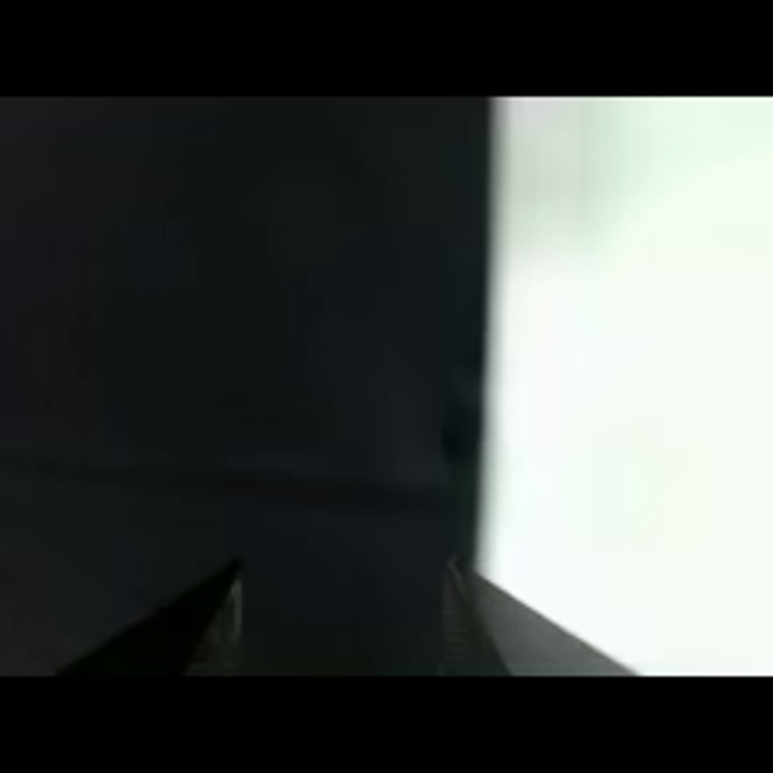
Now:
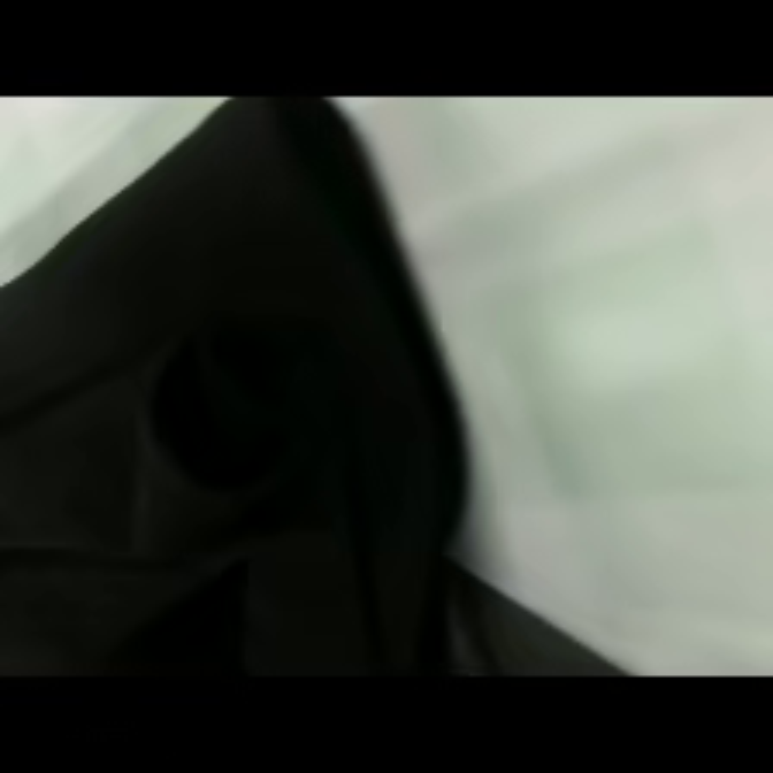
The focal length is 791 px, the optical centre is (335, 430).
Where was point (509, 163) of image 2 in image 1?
out of view
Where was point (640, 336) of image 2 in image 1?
[663, 141]
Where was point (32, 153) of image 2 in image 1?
out of view
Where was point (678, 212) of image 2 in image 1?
out of view
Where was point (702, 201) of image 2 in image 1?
out of view
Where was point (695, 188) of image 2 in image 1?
out of view
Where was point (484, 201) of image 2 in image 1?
out of view
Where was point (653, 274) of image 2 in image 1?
out of view
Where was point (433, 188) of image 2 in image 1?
out of view
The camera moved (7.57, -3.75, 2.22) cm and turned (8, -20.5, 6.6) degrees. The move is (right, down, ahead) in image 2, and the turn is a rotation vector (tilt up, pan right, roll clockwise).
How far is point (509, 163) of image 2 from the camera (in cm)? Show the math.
Match in image 1: out of view, so can't triangulate
Depth by eye: about 12.9 cm
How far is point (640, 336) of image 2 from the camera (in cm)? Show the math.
Match in image 1: (663, 141)
Lens distortion: small
Corrected for the turn = (663, 141) rotated by (-8, 20.5, -6.6) degrees = (1001, 148)
Shift in x = 1001 - 640 = 361 px
Pixels from centre = 1001 - 335 = 666 px
Depth = (focal length * move right - pixels from centre * move ahead) / shift = (791 * 7.57 - 666 * 2.22) / 361 = (5987.87 - 1478.52) / 361 = 4509.35 / 361 = 12.5 cm
